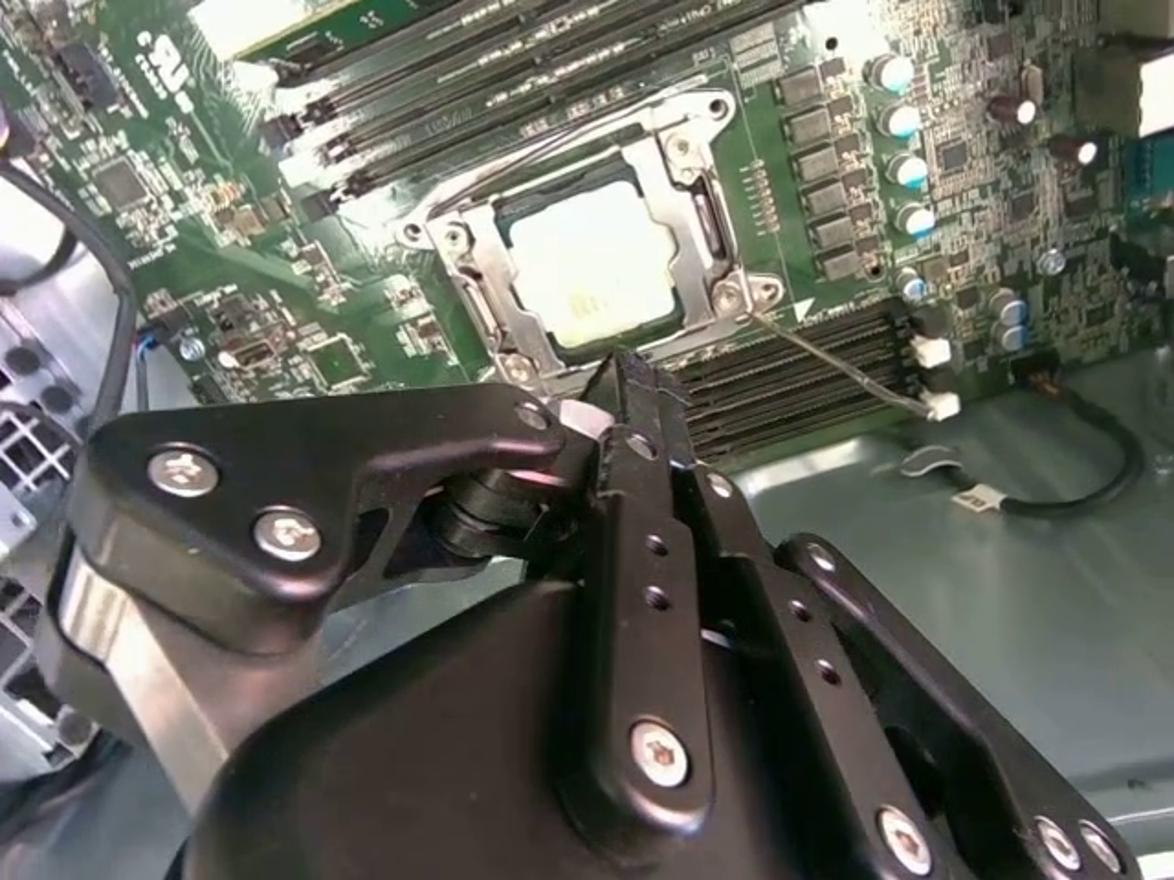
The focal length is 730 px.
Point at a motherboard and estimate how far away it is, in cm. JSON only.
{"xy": [356, 197], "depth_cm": 21.1}
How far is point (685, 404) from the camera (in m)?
0.15
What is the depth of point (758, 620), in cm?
9.0
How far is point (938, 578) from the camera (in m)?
0.20
